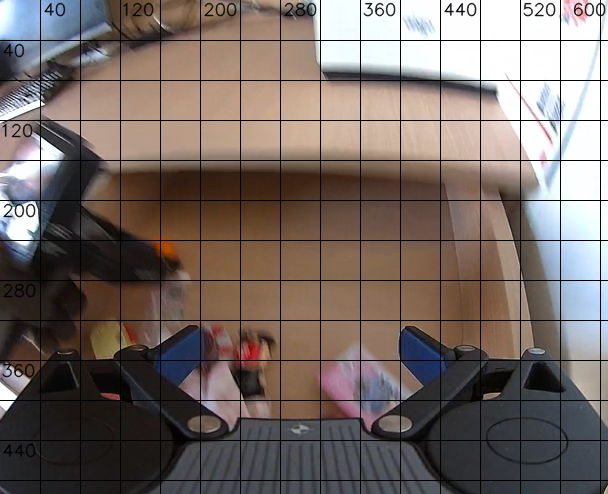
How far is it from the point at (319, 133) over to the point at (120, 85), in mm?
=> around 419 mm
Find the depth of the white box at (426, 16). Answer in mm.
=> around 250 mm
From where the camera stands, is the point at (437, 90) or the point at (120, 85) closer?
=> the point at (437, 90)
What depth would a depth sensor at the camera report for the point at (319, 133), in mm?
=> around 269 mm
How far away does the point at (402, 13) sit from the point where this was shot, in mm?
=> around 254 mm
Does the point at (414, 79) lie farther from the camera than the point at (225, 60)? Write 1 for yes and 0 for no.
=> 0
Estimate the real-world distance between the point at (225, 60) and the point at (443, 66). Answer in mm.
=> around 318 mm
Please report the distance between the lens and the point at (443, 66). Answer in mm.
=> around 289 mm
